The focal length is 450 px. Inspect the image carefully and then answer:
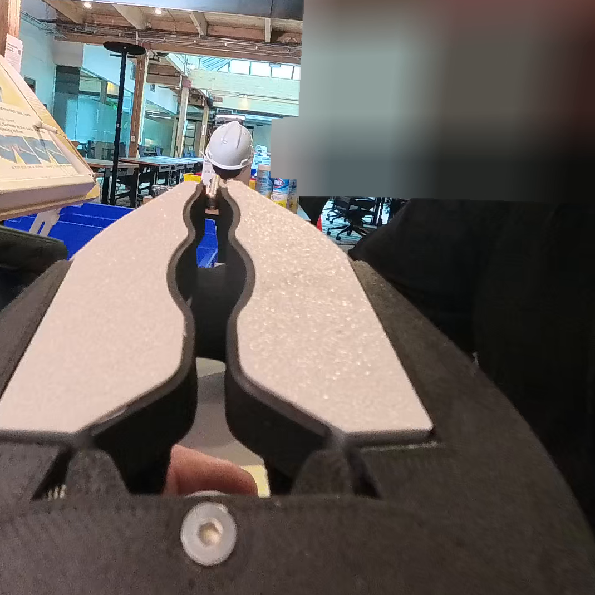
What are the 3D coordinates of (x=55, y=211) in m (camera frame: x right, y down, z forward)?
(-0.262, -0.093, 0.439)

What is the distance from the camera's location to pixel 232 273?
10.1 centimetres

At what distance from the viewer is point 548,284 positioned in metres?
0.326

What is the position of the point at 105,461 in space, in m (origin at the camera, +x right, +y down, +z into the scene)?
(-0.026, 0.021, 0.059)

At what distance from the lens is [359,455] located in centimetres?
6.8

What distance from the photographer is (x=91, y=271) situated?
8.5cm

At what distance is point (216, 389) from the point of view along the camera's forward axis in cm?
44.4

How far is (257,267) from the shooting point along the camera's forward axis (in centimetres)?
9.2

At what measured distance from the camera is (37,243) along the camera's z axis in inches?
10.53

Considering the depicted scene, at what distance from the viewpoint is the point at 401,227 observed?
42.0cm

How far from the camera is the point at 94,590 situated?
47mm

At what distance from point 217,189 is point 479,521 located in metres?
0.088

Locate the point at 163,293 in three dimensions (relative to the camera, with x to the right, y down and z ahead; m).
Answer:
(-0.026, -0.001, 0.084)
